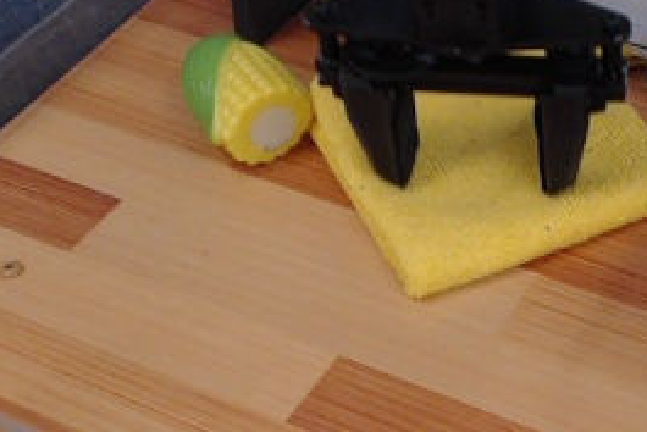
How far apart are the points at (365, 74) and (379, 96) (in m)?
0.009
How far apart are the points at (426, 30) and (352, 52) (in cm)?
3.2
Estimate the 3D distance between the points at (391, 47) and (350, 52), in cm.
1.6
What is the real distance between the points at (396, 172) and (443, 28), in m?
0.070
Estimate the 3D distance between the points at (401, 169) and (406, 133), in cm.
1.4
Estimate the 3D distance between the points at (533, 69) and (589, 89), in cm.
2.1
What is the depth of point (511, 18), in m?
0.462
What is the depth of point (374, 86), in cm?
47.2
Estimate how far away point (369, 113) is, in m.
0.483
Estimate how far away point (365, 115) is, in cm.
48.4
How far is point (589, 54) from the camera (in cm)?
46.5
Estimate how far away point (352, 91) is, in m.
0.475
